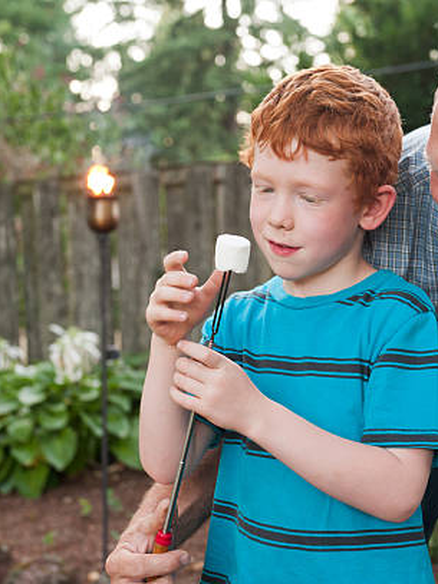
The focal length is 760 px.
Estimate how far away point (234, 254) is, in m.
1.164
